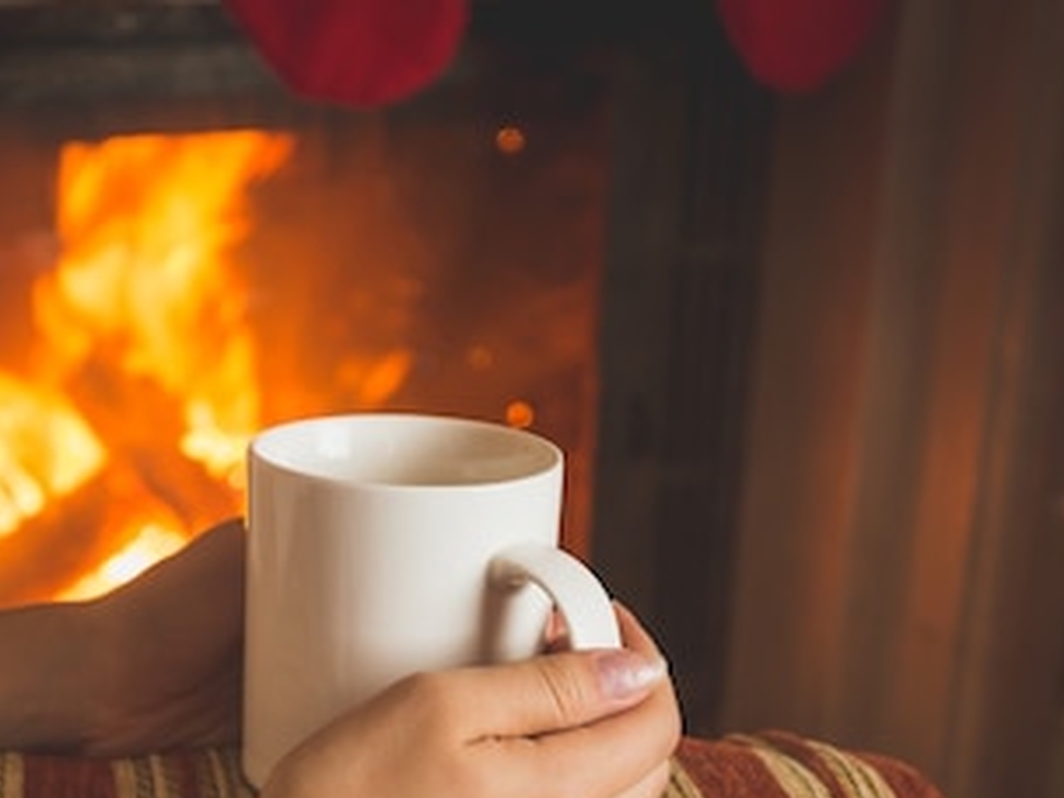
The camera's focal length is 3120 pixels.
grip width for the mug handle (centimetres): 3.3
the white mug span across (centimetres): 7.2
